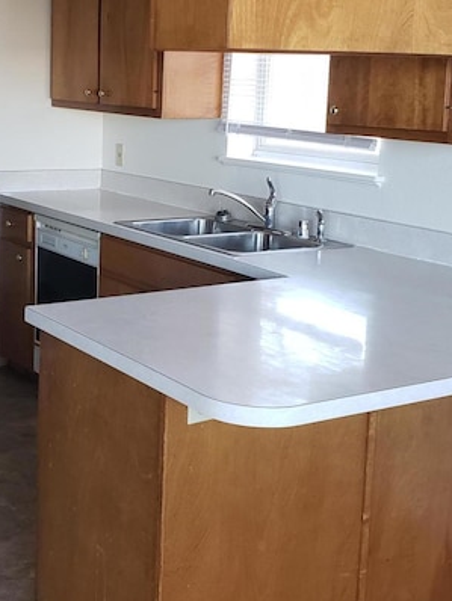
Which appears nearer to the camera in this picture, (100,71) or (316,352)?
(316,352)

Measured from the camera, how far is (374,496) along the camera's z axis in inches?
96.1

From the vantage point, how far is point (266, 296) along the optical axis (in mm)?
2733

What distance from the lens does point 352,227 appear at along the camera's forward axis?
367cm

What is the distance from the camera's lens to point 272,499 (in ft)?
7.40

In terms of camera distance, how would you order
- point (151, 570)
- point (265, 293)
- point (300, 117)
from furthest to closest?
point (300, 117)
point (265, 293)
point (151, 570)

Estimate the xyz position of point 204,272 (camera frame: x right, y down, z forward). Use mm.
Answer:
(-75, -99, 3479)

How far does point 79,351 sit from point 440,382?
33.1 inches

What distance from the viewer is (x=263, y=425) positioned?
1.84 meters

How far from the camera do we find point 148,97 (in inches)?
166

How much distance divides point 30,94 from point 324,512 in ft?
10.3

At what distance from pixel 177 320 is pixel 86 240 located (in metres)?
1.86

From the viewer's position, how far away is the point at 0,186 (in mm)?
4818

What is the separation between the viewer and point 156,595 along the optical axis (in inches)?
84.5

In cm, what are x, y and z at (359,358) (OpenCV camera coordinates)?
(29, 12, 221)

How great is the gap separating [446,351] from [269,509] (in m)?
0.54

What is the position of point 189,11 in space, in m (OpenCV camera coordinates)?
(-0.08, -0.64, 2.18)

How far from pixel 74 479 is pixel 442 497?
3.01ft

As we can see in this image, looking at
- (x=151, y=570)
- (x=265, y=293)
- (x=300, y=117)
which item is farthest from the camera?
(x=300, y=117)

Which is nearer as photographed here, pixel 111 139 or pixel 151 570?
pixel 151 570

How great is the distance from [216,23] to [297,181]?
6.14 ft

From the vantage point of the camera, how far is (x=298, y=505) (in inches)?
90.7
